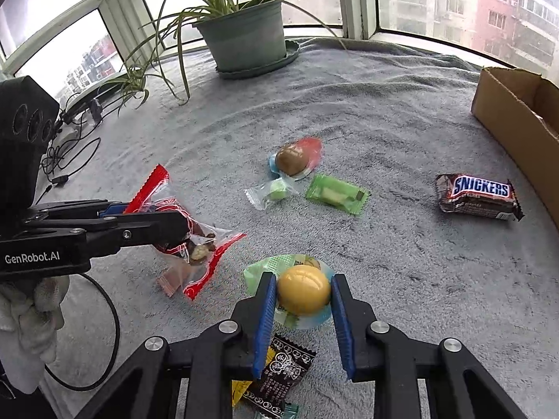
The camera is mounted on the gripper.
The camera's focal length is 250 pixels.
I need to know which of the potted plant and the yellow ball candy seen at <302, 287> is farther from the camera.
The potted plant
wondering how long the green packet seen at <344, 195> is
Approx. 4.5 cm
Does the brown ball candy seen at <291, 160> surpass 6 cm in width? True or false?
False
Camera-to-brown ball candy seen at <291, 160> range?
Approx. 19.7 cm
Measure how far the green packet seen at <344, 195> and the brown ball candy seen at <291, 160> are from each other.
Approx. 5.3 cm
